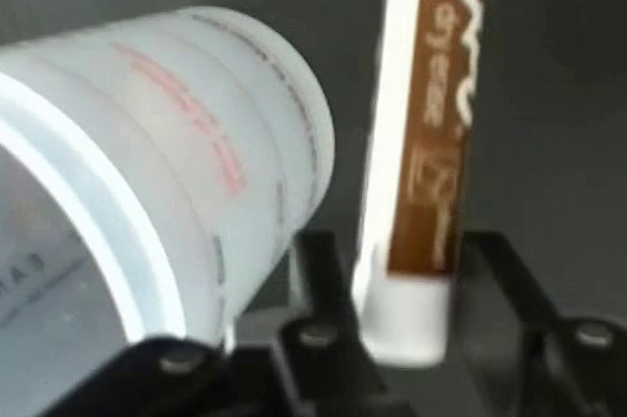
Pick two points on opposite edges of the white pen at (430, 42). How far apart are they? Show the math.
True size ≈ 1.6 cm
Edge pixels: (380, 38), (480, 47)
Size in the image = sqrt((480 - 380)^2 + (47 - 38)^2) = 100 px
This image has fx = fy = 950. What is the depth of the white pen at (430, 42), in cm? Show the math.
Distance = focal length * true size / size in the image = 950 * 1.6 / 100 = 15.2 cm
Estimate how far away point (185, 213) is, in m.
0.153
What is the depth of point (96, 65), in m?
0.165
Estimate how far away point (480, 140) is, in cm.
22.4
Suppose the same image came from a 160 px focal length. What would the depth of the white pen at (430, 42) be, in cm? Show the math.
Distance = focal length * true size / size in the image = 160 * 1.6 / 100 = 2.6 cm
